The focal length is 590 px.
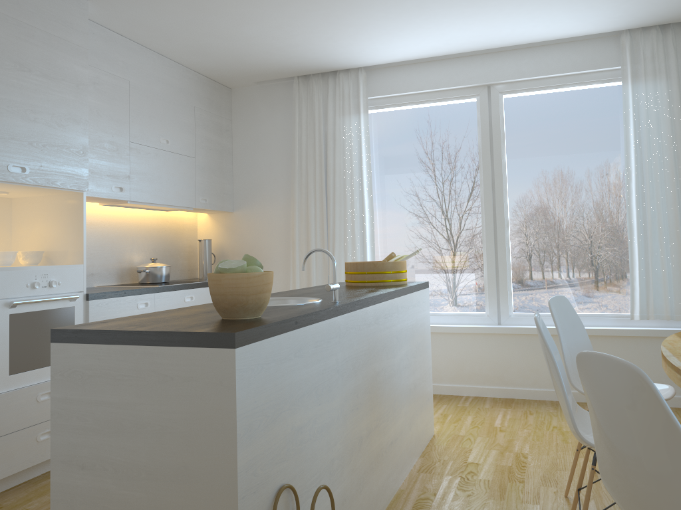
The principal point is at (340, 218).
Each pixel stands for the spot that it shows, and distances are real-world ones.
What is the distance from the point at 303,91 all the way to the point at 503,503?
364 centimetres

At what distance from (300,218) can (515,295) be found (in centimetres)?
189

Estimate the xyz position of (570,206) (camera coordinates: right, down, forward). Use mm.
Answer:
(1760, -90, 4508)

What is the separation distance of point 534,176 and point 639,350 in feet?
4.83

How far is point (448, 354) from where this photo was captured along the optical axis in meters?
4.68

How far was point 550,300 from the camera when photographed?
9.38 feet

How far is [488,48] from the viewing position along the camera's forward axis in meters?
4.57

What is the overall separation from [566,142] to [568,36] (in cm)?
79

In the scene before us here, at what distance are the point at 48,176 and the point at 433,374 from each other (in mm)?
3149

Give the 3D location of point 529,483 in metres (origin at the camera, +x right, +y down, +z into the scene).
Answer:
(0.92, 1.29, 2.86)

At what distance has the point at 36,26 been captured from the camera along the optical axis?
3.16 m

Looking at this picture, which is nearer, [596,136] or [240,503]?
[240,503]

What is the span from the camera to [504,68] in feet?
15.2

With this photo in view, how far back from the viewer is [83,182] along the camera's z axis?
3429 mm

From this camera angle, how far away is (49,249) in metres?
3.52

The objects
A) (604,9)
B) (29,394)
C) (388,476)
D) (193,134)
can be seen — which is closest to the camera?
(388,476)

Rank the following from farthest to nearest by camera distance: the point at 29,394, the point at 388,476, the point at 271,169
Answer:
the point at 271,169 > the point at 29,394 > the point at 388,476

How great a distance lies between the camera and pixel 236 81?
17.2 ft

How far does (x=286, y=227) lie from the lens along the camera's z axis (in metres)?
5.22

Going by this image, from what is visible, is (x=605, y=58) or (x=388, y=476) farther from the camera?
(x=605, y=58)

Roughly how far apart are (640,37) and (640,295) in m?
1.86

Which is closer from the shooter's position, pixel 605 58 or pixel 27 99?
pixel 27 99

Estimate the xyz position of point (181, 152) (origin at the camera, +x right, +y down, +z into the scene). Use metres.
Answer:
(-1.27, -0.52, 4.70)
